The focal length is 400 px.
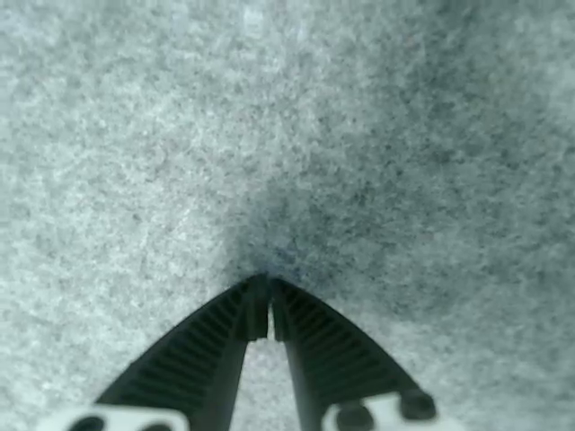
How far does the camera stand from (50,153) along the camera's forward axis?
4.05 inches

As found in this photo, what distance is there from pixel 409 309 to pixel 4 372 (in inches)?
4.98

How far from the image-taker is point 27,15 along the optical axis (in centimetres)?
9.2

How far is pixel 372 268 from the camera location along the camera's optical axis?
4.45 inches

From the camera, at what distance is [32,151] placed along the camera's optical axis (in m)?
0.103

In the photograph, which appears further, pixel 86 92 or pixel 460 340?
pixel 460 340

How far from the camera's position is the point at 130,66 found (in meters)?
0.096

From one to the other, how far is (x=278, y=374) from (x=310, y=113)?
0.260ft

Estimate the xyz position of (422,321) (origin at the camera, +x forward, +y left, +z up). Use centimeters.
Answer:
(11.9, -4.0, -3.0)

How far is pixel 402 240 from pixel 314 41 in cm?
5.5

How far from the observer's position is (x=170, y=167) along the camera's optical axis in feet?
0.340

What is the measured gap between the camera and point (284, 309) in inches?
4.13

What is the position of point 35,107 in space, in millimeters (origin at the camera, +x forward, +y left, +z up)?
(99, 61, 27)

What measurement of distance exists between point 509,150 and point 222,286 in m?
0.084

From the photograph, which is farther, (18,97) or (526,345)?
(526,345)

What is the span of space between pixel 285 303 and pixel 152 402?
39mm

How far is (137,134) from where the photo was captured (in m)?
0.101

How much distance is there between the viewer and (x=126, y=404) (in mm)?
80

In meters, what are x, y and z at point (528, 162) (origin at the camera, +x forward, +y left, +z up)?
(0.102, -0.061, 0.014)

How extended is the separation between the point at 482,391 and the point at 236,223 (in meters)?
0.093
